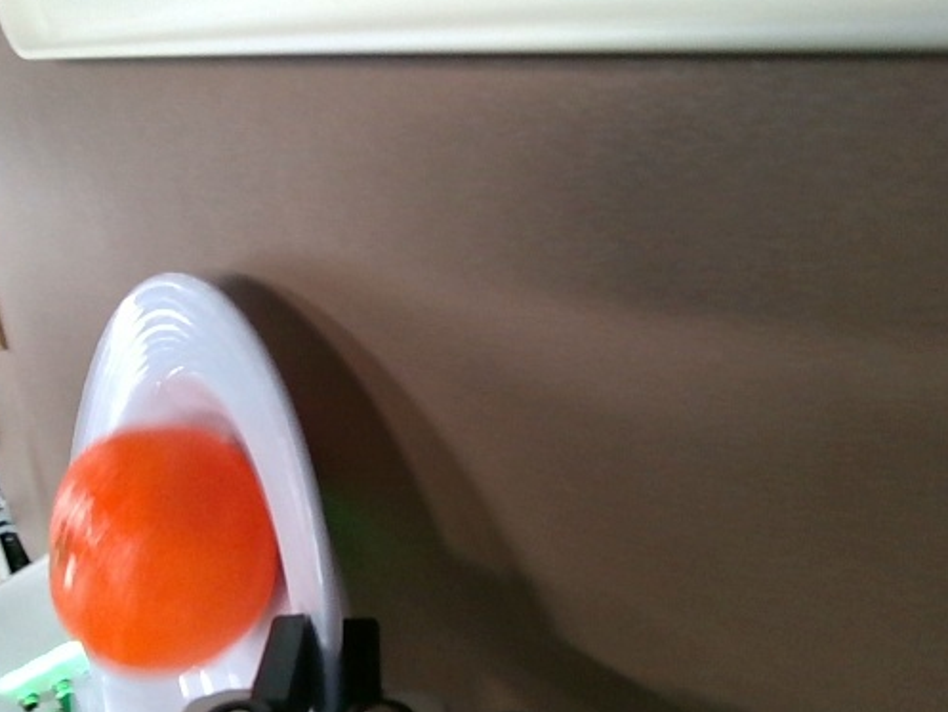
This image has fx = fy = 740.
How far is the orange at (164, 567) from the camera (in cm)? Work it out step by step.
Actual size ≈ 6.4 cm
Opposite edges: (164, 428), (164, 669)
Size in pixels = 669 - 428 = 241 px
Depth = focal length * actual size / size in pixels = 740 * 6.4 / 241 = 19.7 cm
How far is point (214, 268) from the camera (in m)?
0.234
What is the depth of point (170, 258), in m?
0.264
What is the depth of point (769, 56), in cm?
8.4
